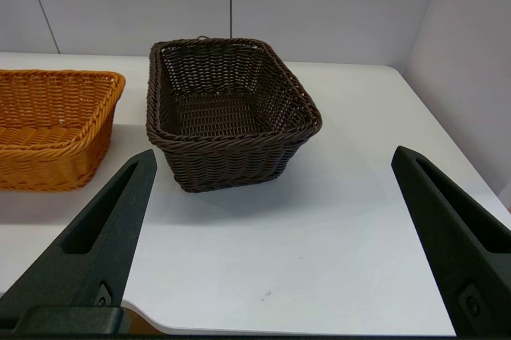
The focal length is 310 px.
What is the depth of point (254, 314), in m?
0.268
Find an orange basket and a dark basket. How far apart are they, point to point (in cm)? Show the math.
Orange basket: pixel (21, 126), depth ≈ 47.5 cm
Dark basket: pixel (230, 112), depth ≈ 53.2 cm
Offset in the image plane ≈ 32.6 cm
Depth offset = 53.2 - 47.5 = 5.7 cm
Total distance = √(offset in the image plane² + depth offset²) = √(32.6² + 5.7²) = 33.1 cm
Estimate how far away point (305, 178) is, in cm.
41.3
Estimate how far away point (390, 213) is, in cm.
36.6
